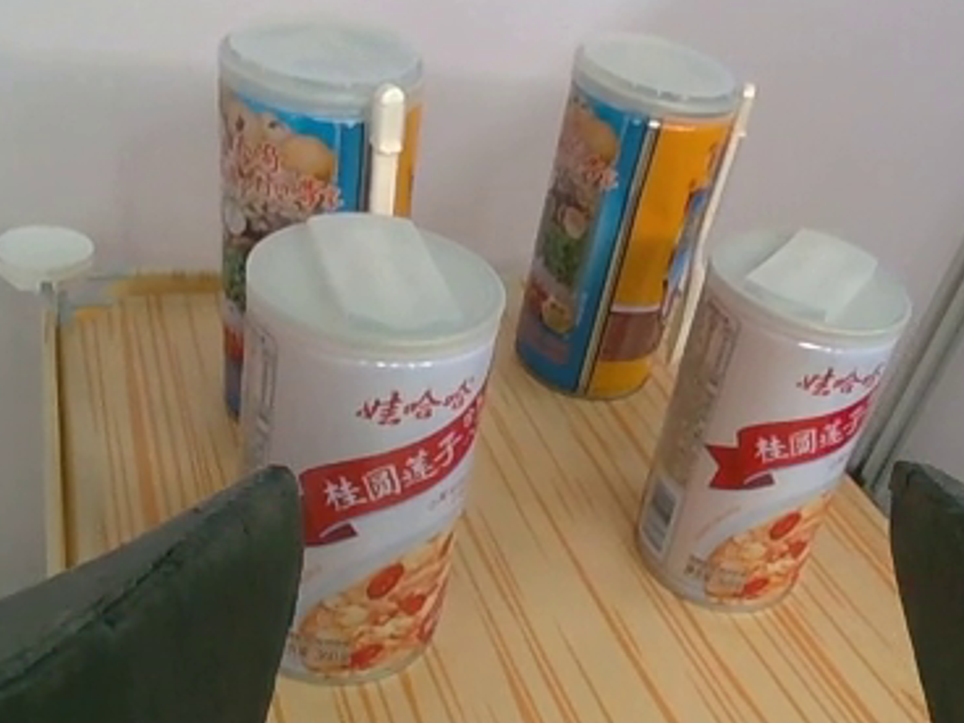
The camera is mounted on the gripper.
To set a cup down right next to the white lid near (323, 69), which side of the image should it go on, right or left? Left
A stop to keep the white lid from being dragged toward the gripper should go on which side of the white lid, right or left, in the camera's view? Right
